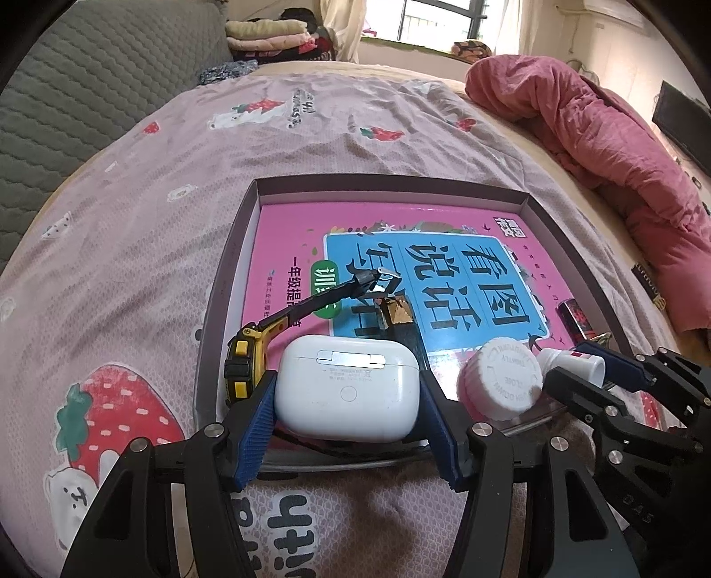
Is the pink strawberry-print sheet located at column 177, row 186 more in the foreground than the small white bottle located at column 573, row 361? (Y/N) N
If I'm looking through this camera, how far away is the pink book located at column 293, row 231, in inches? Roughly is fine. Approx. 9 inches
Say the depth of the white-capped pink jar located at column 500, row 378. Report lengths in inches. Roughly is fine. Approx. 5 inches
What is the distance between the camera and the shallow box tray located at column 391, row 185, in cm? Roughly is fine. Approx. 24 centimetres
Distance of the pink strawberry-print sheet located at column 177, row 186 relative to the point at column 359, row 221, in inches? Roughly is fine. Approx. 9 inches
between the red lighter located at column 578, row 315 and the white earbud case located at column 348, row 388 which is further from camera The red lighter
